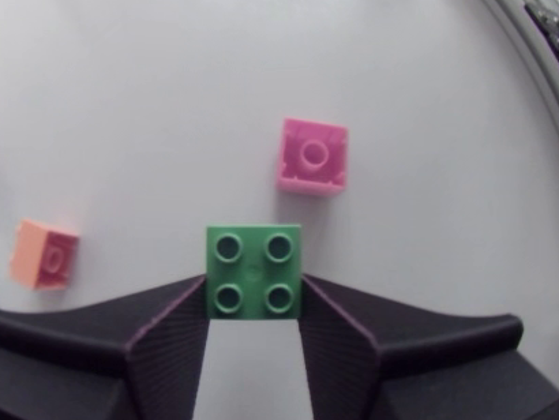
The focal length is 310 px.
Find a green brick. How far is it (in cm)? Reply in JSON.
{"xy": [254, 269], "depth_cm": 9.4}
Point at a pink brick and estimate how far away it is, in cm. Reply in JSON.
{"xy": [314, 156], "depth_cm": 14.4}
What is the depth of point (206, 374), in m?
0.137
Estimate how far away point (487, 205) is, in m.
0.159
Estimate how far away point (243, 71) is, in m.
0.174
